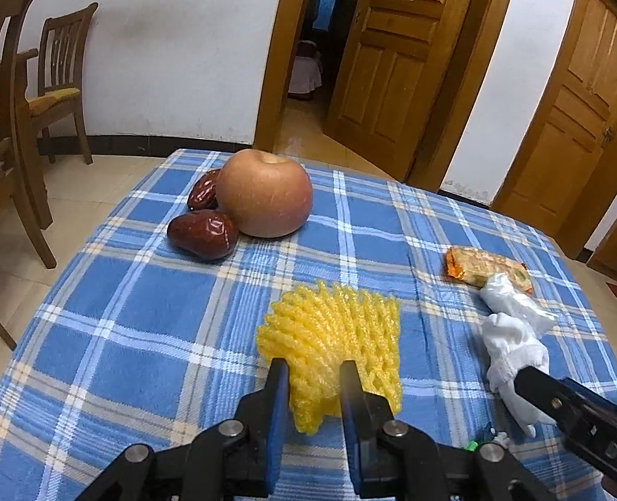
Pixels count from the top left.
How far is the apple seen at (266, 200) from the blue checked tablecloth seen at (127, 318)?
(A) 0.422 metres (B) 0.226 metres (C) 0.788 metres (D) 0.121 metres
D
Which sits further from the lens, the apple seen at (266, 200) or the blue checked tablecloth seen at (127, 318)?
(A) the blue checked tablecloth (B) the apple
B
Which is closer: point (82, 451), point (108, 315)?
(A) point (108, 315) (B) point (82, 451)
B
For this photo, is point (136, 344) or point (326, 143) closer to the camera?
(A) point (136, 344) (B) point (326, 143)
A
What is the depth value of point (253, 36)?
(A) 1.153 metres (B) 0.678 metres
A
